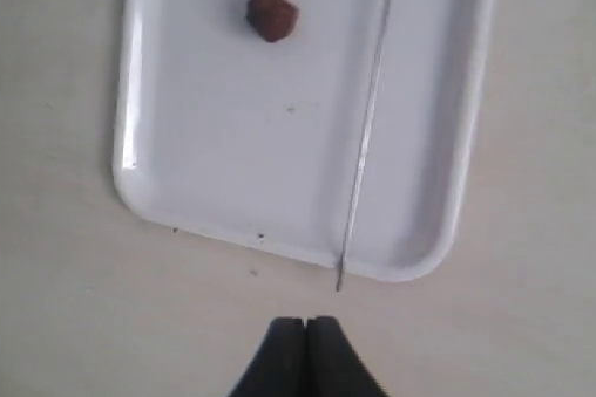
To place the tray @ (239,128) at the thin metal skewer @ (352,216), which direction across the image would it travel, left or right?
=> right
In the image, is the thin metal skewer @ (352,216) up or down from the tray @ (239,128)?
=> down
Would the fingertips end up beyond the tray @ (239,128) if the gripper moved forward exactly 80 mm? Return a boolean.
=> false
